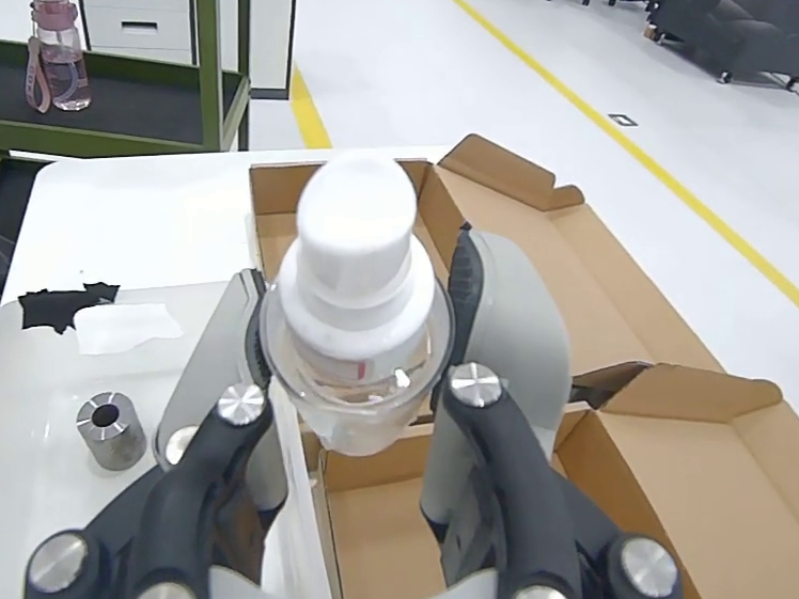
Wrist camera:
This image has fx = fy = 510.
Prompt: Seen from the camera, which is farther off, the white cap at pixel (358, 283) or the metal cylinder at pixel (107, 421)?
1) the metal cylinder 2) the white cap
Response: 1)

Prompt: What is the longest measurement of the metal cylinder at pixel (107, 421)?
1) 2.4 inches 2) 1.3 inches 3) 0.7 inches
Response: 1)

